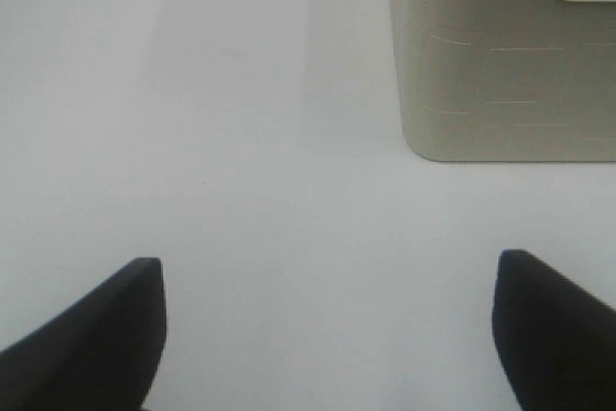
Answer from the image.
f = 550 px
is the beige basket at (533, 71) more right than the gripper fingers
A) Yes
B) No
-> A)
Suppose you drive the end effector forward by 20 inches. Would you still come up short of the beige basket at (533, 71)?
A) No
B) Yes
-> A)
